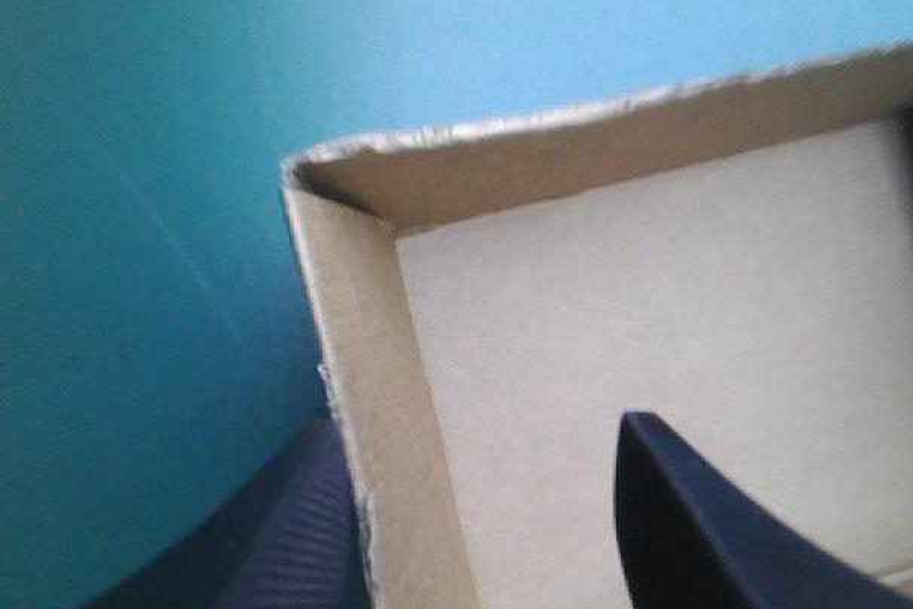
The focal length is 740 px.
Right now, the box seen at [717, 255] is 20.6 cm from the gripper tips.
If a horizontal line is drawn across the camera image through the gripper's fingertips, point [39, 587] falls below it.
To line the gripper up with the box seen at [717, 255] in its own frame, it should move 9.6 cm to the right and 2.6 cm down.
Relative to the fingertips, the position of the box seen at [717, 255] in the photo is higher.
